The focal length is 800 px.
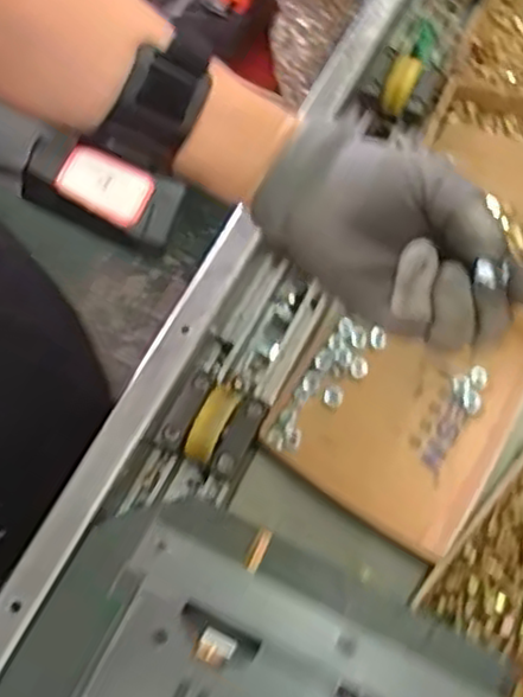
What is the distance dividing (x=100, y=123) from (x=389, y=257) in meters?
0.15

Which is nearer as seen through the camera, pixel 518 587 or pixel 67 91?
pixel 67 91

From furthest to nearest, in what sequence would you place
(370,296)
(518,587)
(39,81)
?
(518,587) → (370,296) → (39,81)

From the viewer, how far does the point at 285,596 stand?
369mm

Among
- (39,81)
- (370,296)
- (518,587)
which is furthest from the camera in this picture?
(518,587)

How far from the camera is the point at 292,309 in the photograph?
0.57 metres

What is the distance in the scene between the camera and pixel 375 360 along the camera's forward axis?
559 mm

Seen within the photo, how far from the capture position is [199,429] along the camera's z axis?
507mm

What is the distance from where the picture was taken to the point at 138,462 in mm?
513

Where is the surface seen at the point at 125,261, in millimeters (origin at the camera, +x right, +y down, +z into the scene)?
(-234, -154, 1396)

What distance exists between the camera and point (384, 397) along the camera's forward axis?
1.817ft

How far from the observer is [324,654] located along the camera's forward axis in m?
0.36

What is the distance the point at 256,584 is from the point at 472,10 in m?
0.51

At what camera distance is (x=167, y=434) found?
498 millimetres

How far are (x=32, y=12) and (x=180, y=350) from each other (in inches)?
8.87

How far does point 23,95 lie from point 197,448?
243 millimetres

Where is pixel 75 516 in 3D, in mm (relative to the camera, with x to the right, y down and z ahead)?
(-101, 88, 467)

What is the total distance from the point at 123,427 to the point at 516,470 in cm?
24.5

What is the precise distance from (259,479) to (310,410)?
0.185ft

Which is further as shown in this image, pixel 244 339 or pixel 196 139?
pixel 244 339

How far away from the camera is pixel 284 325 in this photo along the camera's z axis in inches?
22.43

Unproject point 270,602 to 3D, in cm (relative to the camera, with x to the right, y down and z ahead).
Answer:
(0.5, 10.7, 36.9)
